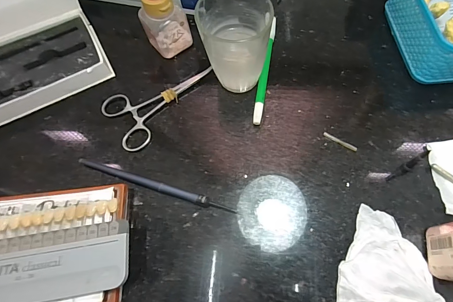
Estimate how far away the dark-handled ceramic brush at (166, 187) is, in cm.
27.1
